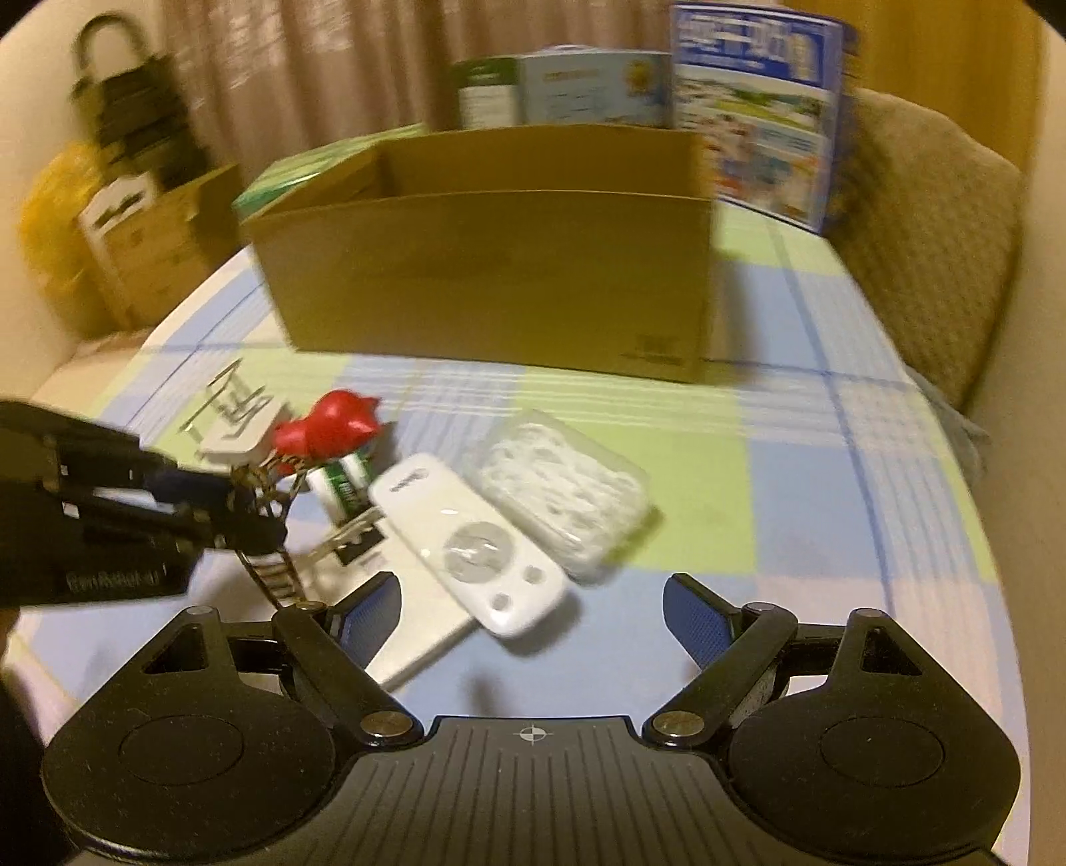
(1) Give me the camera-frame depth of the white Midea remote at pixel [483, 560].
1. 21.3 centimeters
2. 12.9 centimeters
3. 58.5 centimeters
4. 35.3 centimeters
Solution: 1
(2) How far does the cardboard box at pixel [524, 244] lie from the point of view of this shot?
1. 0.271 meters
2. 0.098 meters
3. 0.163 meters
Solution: 1
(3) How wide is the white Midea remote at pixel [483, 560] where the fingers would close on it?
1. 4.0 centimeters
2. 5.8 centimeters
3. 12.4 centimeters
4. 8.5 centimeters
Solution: 1
